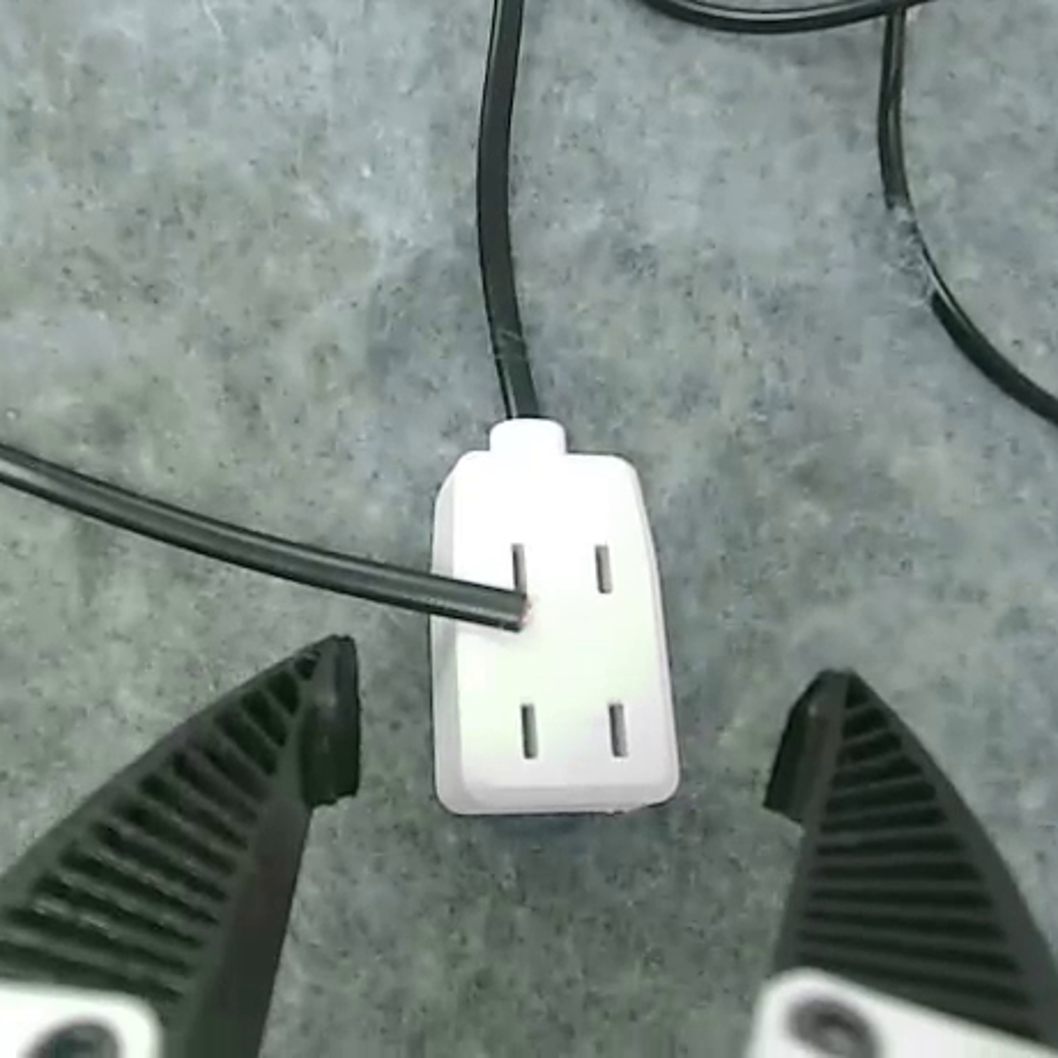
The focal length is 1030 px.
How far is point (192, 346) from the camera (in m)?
0.16
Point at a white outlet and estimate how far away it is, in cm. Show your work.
Location: (557, 647)
Edge pixels: (545, 420), (558, 811)
Span in pixels = sqrt((558 - 545)**2 + (811 - 420)**2) = 391 px
Physical span ~ 5.6 cm
Distance from the camera = focal length * physical span / span in pixels = 1030 * 5.6 / 391 = 14.8 cm
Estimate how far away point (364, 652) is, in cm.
15.3
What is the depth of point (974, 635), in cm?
17.3
